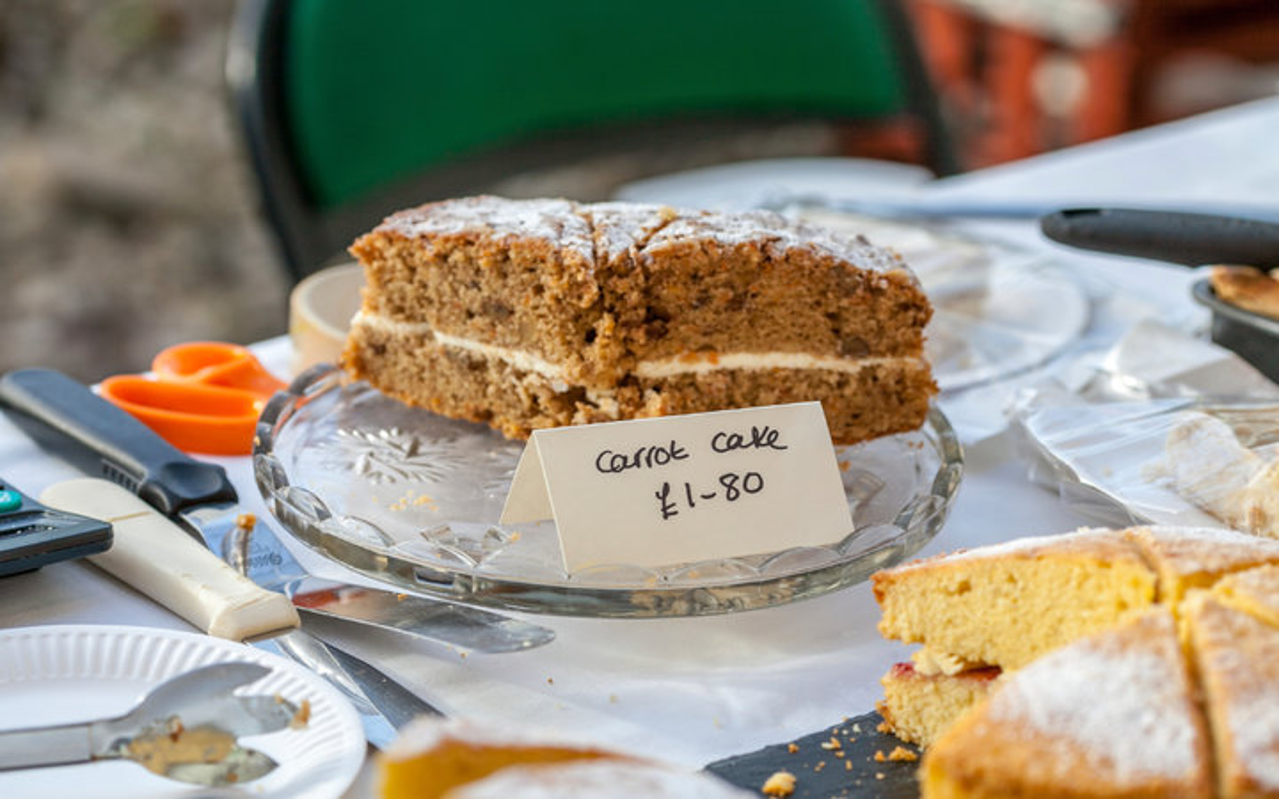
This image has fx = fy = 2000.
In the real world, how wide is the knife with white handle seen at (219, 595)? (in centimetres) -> 2.3 cm
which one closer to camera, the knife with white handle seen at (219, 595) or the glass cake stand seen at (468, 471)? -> the knife with white handle
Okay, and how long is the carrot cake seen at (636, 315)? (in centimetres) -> 22.7 cm
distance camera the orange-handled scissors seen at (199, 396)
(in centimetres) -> 85.5 cm
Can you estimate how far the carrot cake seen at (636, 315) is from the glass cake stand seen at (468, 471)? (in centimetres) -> 9.2 cm
